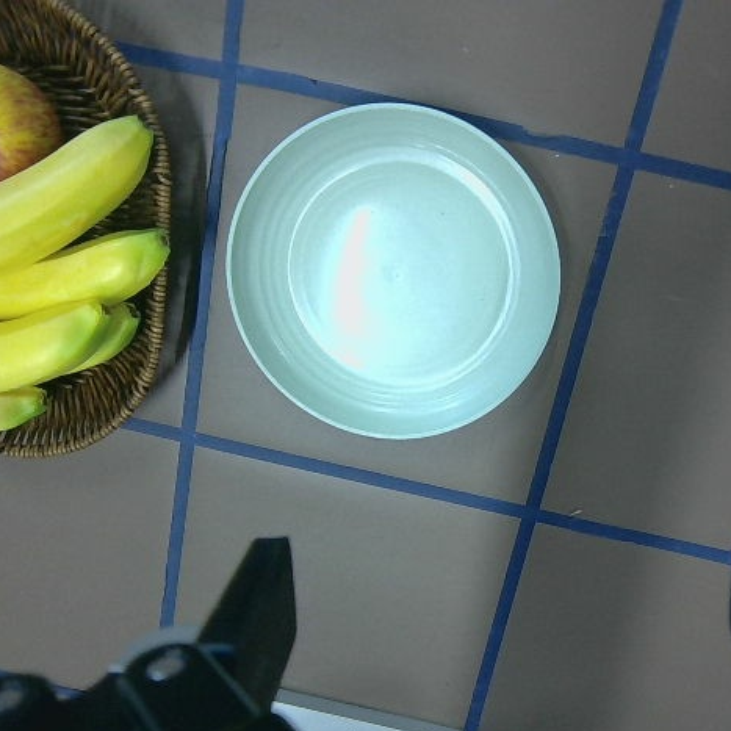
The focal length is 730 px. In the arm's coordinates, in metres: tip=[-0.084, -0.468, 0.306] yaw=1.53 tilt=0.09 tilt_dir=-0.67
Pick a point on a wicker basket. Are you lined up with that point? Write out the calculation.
Wicker basket: pixel (41, 38)
Where the gripper would land: (513, 304)
Gap right in the image: about -0.264 m
Gap up in the image: about 0.153 m
Image right, in the arm's axes = (cos(yaw), sin(yaw)) = (cos(1.53), sin(1.53)) = (0.041, 0.999)
Image up, in the arm's axes = (-sin(yaw), cos(yaw)) = (-0.999, 0.041)
Move = gap right * image right + gap up * image up = -0.264 * (0.041, 0.999) + 0.153 * (-0.999, 0.041) = (-0.164, -0.257) m
Target = tip + move = (-0.084, -0.468) + (-0.164, -0.257) = (-0.248, -0.725) m
Distance to move = sqrt((-0.164)^2 + (-0.257)^2) = 0.305 m
Lined up (within 0.02 m)? 0.305 >= 0.02, so no
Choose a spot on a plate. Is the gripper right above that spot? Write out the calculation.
Plate: pixel (395, 265)
Where the gripper would land: (513, 304)
Gap right in the image: about -0.071 m
Gap up in the image: about 0.023 m
Image right, in the arm's axes = (cos(yaw), sin(yaw)) = (cos(1.53), sin(1.53)) = (0.041, 0.999)
Image up, in the arm's axes = (-sin(yaw), cos(yaw)) = (-0.999, 0.041)
Move = gap right * image right + gap up * image up = -0.071 * (0.041, 0.999) + 0.023 * (-0.999, 0.041) = (-0.026, -0.070) m
Target = tip + move = (-0.084, -0.468) + (-0.026, -0.070) = (-0.110, -0.538) m
Distance to move = sqrt((-0.026)^2 + (-0.070)^2) = 0.075 m
Lined up (within 0.02 m)? 0.075 >= 0.02, so no
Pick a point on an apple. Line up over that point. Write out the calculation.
Apple: pixel (2, 124)
Where the gripper would land: (513, 304)
Gap right in the image: about -0.263 m
Gap up in the image: about 0.105 m
Image right, in the arm's axes = (cos(yaw), sin(yaw)) = (cos(1.53), sin(1.53)) = (0.041, 0.999)
Image up, in the arm's axes = (-sin(yaw), cos(yaw)) = (-0.999, 0.041)
Move = gap right * image right + gap up * image up = -0.263 * (0.041, 0.999) + 0.105 * (-0.999, 0.041) = (-0.116, -0.258) m
Target = tip + move = (-0.084, -0.468) + (-0.116, -0.258) = (-0.200, -0.726) m
Distance to move = sqrt((-0.116)^2 + (-0.258)^2) = 0.283 m
Already lined up (within 0.02 m)? 0.283 >= 0.02, so no
